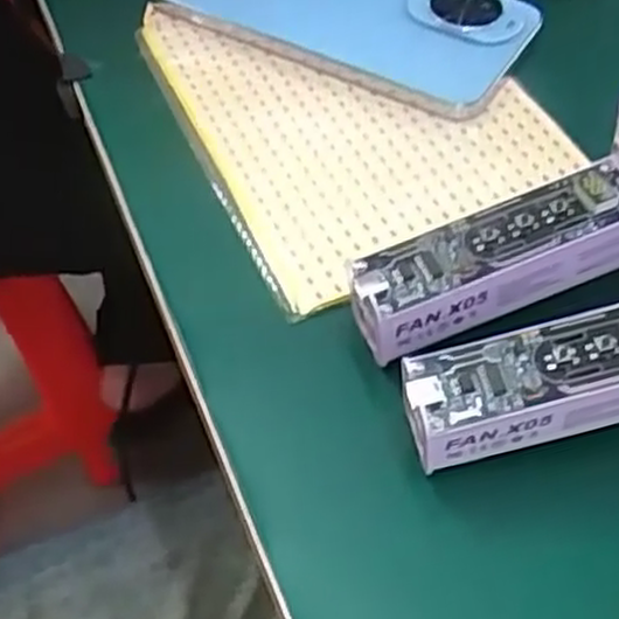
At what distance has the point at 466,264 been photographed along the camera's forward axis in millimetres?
274

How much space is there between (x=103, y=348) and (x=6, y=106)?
40.0 cm

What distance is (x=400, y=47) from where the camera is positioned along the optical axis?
384 millimetres

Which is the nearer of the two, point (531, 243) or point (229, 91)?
point (531, 243)

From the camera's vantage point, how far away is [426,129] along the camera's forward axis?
0.355m

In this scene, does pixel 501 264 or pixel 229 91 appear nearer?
pixel 501 264

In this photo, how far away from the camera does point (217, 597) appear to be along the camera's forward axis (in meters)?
0.471

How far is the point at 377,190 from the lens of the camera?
0.337 m

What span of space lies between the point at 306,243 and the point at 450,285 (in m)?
0.064

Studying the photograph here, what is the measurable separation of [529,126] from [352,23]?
9.3 centimetres

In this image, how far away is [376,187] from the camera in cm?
33.8

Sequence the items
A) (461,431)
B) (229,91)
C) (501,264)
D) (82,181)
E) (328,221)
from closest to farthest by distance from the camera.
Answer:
(461,431) < (501,264) < (328,221) < (229,91) < (82,181)

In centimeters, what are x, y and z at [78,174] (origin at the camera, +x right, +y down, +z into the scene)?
(-16.3, -9.5, 65.5)

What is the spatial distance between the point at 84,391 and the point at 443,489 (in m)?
0.729

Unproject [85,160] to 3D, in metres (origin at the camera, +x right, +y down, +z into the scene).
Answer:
(-0.155, -0.103, 0.643)

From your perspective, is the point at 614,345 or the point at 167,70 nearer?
the point at 614,345

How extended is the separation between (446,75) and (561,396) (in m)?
0.185

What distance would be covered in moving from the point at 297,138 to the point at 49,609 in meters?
0.266

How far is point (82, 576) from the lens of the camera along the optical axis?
1.529ft

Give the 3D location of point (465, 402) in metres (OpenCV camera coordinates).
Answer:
(0.042, 0.025, 0.247)

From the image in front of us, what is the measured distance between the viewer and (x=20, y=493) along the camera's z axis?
92.8cm

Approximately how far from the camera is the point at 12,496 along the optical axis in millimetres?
926

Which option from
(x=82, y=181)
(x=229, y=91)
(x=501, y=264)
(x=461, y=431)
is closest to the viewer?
(x=461, y=431)
